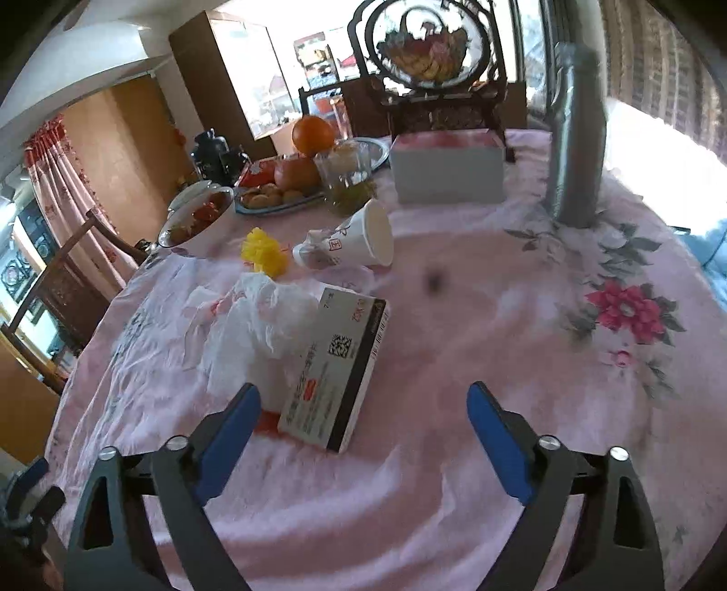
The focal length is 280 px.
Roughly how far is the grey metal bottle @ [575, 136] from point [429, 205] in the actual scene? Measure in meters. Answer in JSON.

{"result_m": 0.206}

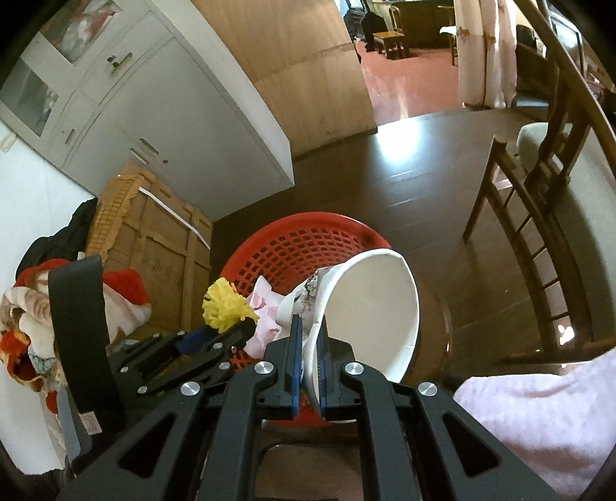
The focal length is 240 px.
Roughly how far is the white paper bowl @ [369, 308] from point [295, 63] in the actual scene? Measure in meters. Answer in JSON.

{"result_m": 1.182}

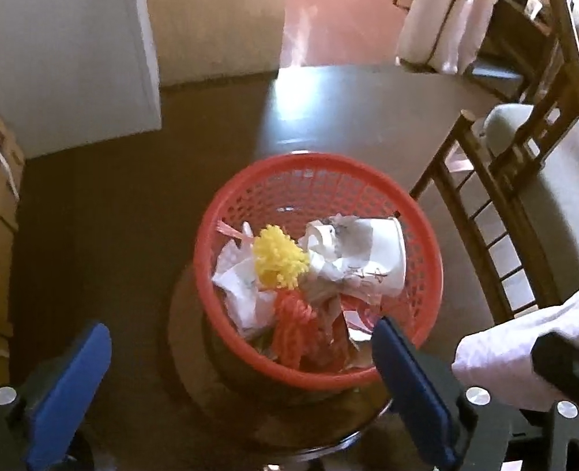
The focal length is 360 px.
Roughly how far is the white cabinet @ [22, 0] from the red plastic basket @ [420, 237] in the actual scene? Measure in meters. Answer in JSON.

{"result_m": 0.910}

